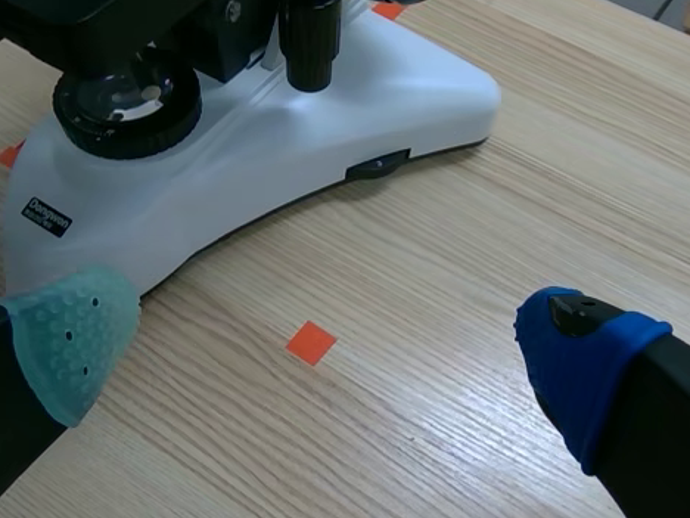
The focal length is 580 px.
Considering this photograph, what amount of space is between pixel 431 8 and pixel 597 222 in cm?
21.7

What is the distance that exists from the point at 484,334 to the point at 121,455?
19.1 centimetres

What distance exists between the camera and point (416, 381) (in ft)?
0.959

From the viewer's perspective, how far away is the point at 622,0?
1.293m

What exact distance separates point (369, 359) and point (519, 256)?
0.365 feet

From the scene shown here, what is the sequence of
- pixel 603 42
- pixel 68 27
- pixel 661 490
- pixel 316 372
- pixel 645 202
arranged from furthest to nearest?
pixel 603 42
pixel 645 202
pixel 316 372
pixel 68 27
pixel 661 490

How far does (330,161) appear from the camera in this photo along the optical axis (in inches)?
12.64

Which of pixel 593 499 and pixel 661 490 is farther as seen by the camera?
pixel 593 499

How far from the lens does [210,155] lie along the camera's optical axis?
27.7 cm

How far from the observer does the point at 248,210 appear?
0.309m

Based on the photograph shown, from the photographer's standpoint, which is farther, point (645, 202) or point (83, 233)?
point (645, 202)

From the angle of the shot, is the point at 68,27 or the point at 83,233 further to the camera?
the point at 83,233

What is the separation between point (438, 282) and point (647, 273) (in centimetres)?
12.7

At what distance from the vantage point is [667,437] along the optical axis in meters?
0.078

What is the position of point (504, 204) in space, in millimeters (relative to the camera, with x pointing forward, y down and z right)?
(355, -34, 99)

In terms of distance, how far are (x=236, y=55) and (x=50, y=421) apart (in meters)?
0.211

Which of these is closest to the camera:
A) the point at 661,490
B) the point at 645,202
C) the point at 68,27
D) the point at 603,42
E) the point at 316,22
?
the point at 661,490

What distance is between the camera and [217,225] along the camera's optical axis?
0.299 meters

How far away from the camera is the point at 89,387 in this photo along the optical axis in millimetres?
111

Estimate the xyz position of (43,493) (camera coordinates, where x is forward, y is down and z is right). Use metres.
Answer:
(0.256, 0.105, -0.135)

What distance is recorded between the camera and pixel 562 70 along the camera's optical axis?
423 millimetres

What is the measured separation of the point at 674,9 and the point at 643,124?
1.052 m

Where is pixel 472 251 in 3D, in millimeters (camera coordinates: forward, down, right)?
(336, -4, 75)
